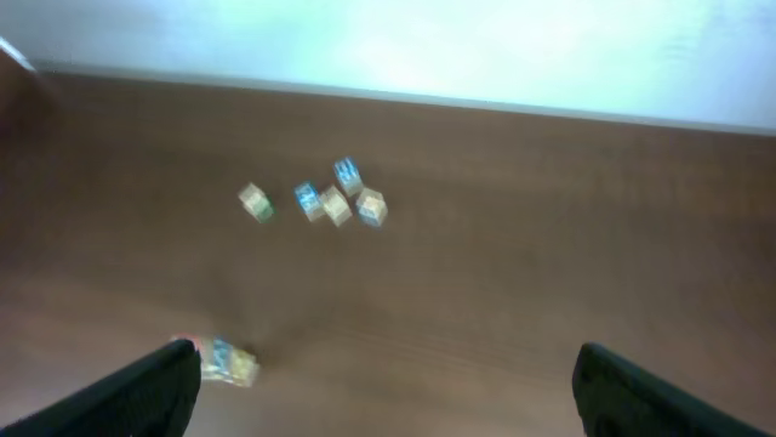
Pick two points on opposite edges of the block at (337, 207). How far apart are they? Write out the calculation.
Actual size ≈ 5.4 cm
Edge pixels: (325, 191), (346, 219)
Apparent size = √((346 − 325)² + (219 − 191)²) = 35 px
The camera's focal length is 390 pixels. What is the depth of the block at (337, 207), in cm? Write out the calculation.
Depth = focal length × actual size ÷ apparent size = 390 × 5.4 ÷ 35 = 60.2 cm
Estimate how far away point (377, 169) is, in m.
0.634
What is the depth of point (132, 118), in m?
0.737
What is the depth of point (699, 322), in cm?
49.2
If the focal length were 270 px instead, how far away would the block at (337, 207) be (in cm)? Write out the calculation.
Depth = focal length × actual size ÷ apparent size = 270 × 5.4 ÷ 35 = 41.7 cm
